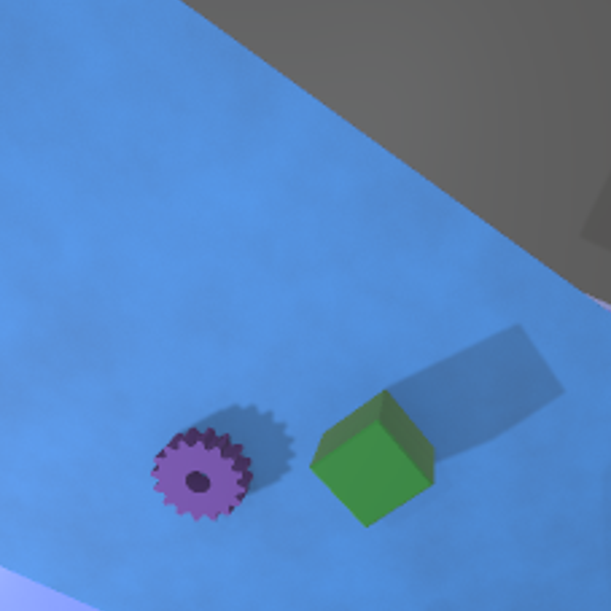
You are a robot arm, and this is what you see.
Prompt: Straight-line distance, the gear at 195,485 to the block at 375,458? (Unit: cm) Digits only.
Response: 10.8

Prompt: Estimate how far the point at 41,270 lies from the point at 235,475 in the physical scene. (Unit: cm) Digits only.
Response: 12.8

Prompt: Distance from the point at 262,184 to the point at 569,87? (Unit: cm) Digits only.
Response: 85.6

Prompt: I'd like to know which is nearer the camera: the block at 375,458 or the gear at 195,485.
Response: block

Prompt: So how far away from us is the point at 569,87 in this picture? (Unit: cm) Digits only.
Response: 100.2

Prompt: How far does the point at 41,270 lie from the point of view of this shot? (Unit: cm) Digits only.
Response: 33.9

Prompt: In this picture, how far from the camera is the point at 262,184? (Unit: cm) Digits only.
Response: 30.8

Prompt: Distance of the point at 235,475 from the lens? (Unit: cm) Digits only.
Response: 32.5

